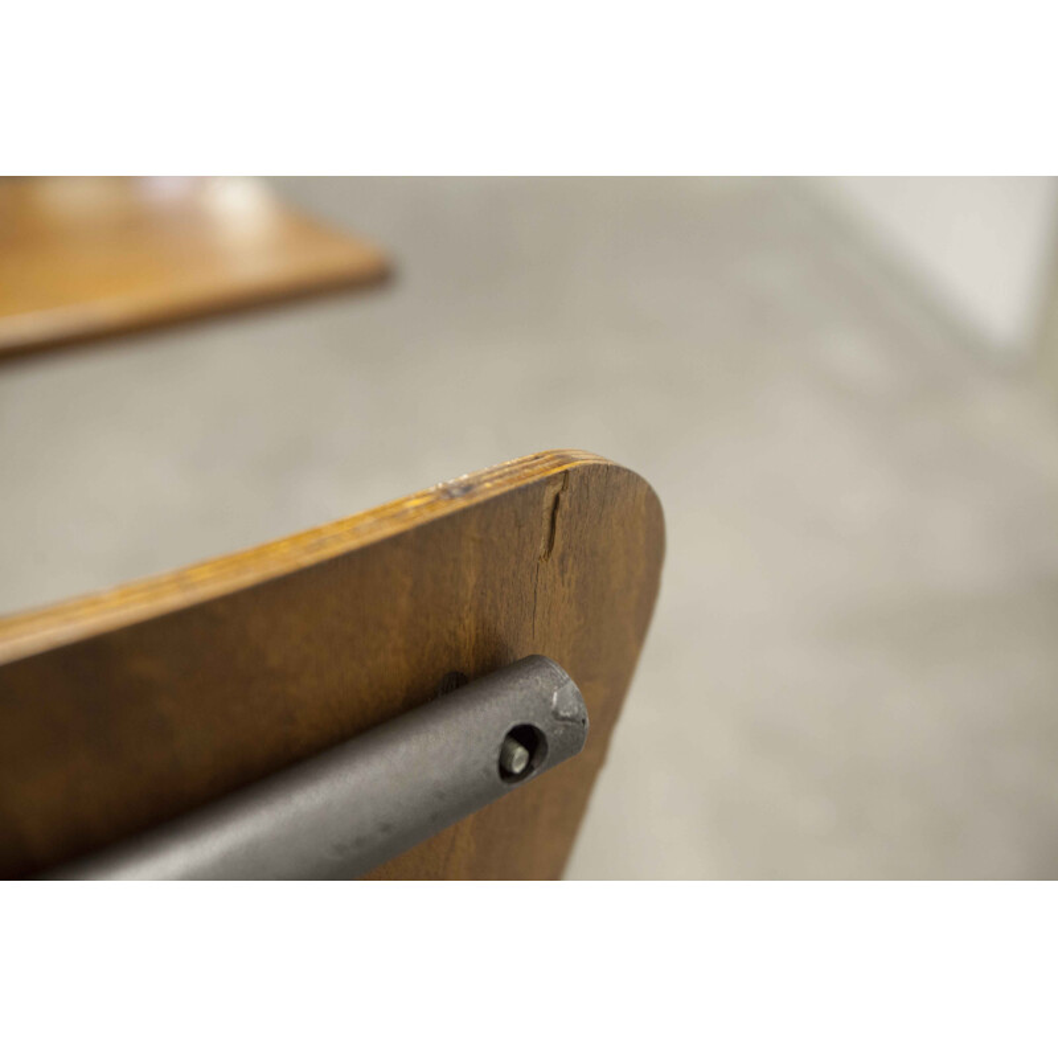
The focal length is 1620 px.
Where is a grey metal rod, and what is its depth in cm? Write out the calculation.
Location: (368, 790)
Opposite edges: (50, 877), (582, 706)
Size in the image = √((582 − 50)² + (877 − 706)²) = 559 px
True size ≈ 11.5 cm
Depth = focal length × true size / size in the image = 1620 × 11.5 / 559 = 33.3 cm
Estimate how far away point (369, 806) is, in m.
0.33
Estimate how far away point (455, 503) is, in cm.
33.2
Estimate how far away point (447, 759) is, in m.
0.34
